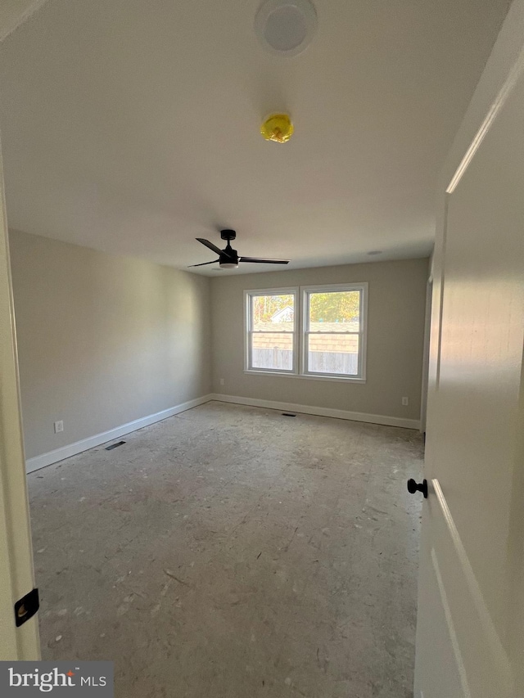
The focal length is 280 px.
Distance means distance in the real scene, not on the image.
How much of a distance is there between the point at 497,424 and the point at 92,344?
4.01 meters

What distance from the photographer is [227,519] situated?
86.8 inches

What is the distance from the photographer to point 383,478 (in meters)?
2.81

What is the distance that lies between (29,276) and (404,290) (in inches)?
183

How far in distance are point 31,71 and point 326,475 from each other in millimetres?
3326

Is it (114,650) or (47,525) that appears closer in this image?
(114,650)

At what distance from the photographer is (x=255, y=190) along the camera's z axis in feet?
6.56

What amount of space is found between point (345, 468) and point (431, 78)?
303cm

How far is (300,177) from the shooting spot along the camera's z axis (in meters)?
1.83

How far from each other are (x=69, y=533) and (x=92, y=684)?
139 cm

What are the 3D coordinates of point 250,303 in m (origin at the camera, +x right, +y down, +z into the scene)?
(-0.21, -0.87, 5.39)

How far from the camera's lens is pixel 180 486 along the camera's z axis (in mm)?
2676

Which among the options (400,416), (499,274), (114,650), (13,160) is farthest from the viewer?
(400,416)

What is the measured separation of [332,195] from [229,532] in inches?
103

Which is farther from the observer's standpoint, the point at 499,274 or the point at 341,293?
the point at 341,293

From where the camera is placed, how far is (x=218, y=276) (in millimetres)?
5469

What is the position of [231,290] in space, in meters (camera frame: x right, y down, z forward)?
(-0.60, -1.13, 5.45)

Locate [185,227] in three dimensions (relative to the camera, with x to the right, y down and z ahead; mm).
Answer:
(-743, -1185, 2721)

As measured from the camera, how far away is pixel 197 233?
2.91m

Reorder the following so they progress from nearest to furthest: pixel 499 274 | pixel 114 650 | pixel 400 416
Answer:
pixel 499 274
pixel 114 650
pixel 400 416

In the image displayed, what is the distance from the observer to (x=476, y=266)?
1.90 feet

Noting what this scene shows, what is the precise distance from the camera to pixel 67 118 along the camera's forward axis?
1283 millimetres

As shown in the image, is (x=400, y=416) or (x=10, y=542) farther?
(x=400, y=416)
